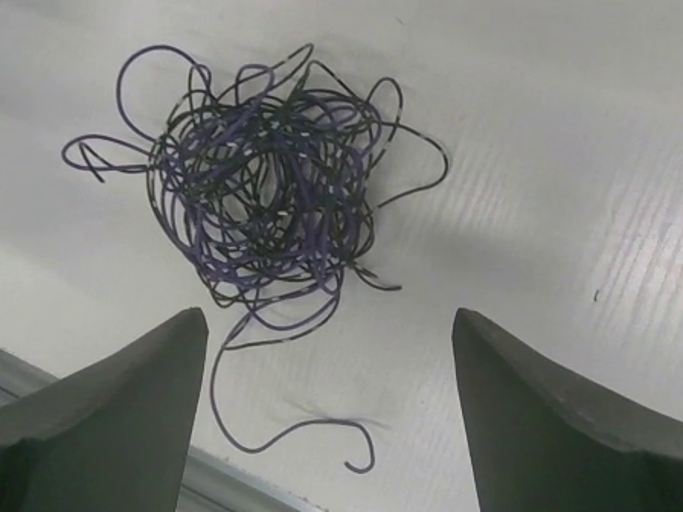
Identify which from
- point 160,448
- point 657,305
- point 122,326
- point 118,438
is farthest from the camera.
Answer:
point 122,326

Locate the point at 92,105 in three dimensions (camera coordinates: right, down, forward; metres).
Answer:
(-0.131, -0.079, 0.309)

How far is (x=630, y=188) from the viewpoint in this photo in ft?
0.767

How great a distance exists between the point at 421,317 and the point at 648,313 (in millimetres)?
90

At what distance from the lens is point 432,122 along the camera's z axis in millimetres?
256

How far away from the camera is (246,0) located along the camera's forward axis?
278 mm

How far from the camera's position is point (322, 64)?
26.9 centimetres

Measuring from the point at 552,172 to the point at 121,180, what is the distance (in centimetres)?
21.0

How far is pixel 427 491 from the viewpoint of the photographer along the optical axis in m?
0.267

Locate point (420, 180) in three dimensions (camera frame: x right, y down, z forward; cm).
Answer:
(3.4, -3.3, 25.9)

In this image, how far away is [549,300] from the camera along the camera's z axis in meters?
0.246

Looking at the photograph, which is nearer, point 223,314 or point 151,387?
point 151,387

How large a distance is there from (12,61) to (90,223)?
4.02 inches

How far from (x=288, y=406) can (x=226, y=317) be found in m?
0.053

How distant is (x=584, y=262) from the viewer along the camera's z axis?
0.789 ft

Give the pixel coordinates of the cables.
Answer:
(264, 188)

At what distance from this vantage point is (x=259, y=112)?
266 millimetres

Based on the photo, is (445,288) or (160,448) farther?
(445,288)
